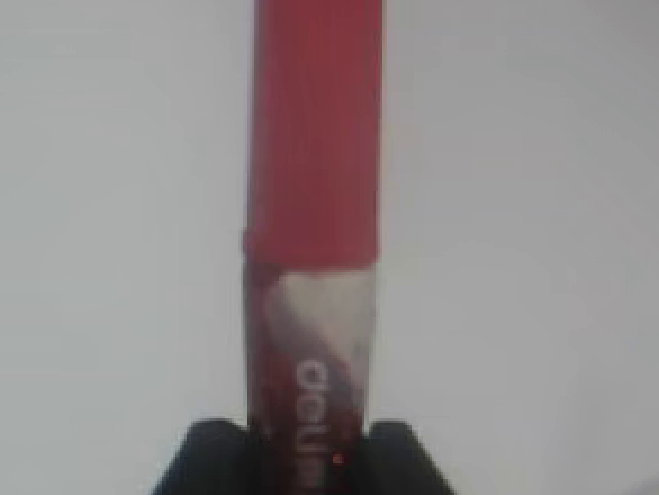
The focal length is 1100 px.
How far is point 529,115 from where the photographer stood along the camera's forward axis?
68.4cm

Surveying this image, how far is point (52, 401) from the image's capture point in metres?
0.424

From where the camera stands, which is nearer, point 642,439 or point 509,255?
point 642,439

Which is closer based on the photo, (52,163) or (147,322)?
(147,322)

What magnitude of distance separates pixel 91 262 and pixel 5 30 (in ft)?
0.814

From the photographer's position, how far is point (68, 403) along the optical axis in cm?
42.4

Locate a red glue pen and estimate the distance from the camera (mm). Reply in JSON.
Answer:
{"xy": [318, 156], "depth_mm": 106}

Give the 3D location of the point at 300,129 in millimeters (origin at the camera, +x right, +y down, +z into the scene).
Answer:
(-3, -11, 106)

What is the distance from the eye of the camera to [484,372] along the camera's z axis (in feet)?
1.561

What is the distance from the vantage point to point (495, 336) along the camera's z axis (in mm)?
497

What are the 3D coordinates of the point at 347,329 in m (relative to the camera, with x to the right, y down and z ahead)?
(0.002, 0.008, 0.108)

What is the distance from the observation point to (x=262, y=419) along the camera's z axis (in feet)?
0.360

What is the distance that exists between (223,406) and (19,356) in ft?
0.279

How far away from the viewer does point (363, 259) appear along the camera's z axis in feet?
0.355

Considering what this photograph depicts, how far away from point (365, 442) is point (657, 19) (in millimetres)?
799

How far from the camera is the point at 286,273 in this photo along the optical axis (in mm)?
107

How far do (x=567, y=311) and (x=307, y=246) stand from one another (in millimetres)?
431

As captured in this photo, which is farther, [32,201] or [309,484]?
[32,201]
